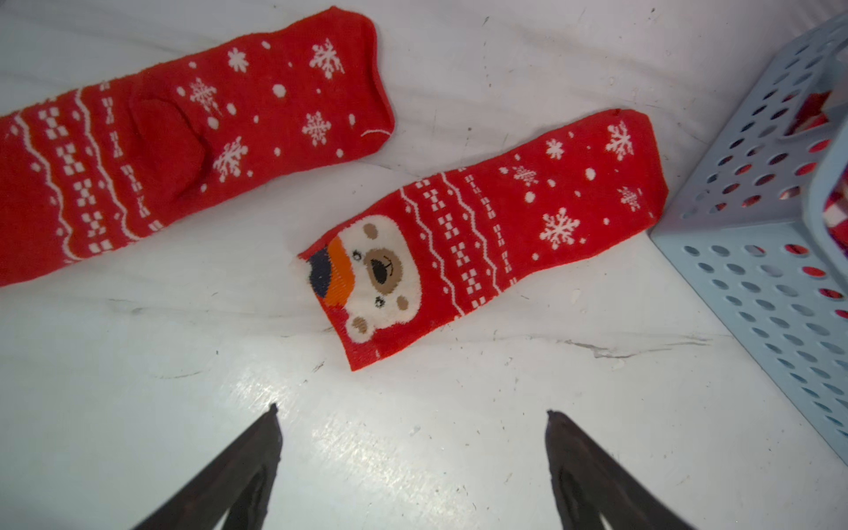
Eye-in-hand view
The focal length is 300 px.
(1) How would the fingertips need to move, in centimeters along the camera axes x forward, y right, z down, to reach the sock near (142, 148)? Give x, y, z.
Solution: (5.5, -13.9, -10.4)
